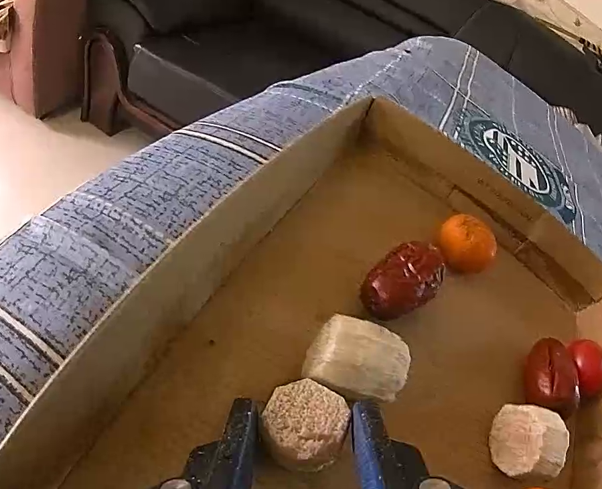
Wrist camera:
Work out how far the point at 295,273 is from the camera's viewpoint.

Close to 17.2 cm.

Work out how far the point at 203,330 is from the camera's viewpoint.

Close to 14.1 cm.

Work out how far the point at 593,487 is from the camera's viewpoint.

Close to 13.4 cm.

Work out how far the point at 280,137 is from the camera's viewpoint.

Close to 23.0 cm.

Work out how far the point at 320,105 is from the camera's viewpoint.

Close to 27.2 cm.

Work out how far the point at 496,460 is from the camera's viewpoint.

Close to 13.6 cm.

